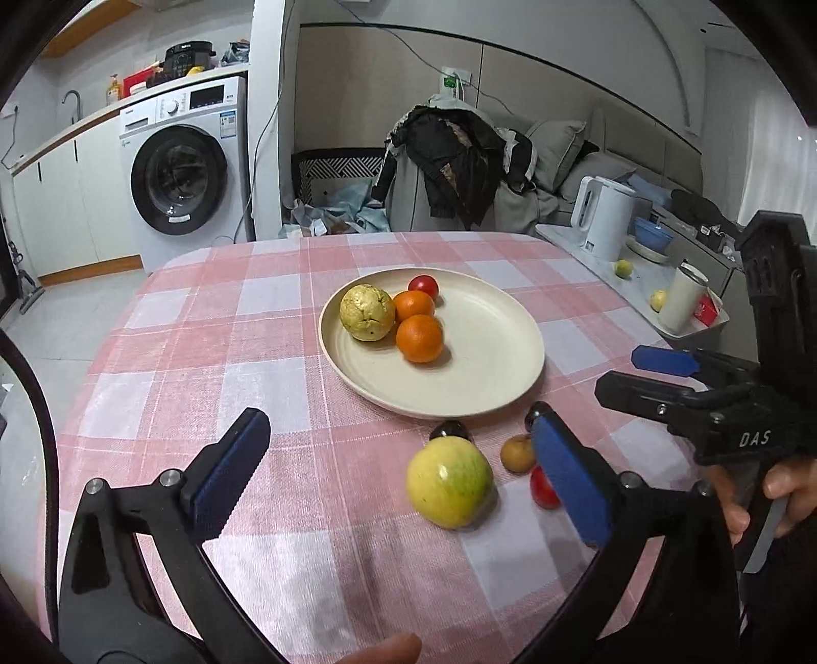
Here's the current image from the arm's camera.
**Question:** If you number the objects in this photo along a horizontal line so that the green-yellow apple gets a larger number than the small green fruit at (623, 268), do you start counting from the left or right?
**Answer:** right

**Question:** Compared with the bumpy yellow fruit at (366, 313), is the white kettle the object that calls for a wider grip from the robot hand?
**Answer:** yes

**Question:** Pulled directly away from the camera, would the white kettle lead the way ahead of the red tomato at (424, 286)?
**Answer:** yes

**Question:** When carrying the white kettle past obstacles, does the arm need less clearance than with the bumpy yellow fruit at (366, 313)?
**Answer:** no

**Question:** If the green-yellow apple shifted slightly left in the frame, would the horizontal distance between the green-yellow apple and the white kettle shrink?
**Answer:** no

